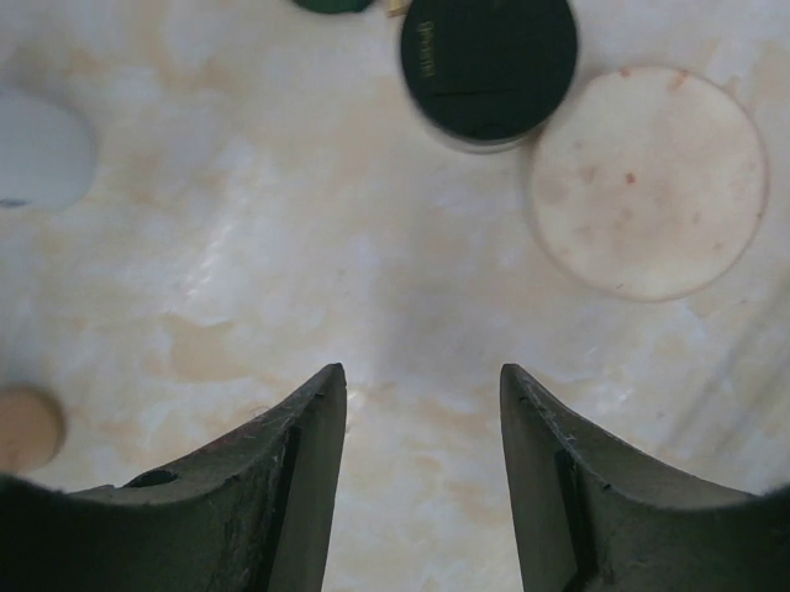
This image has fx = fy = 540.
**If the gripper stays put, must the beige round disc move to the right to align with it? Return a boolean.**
false

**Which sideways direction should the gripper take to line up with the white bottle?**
left

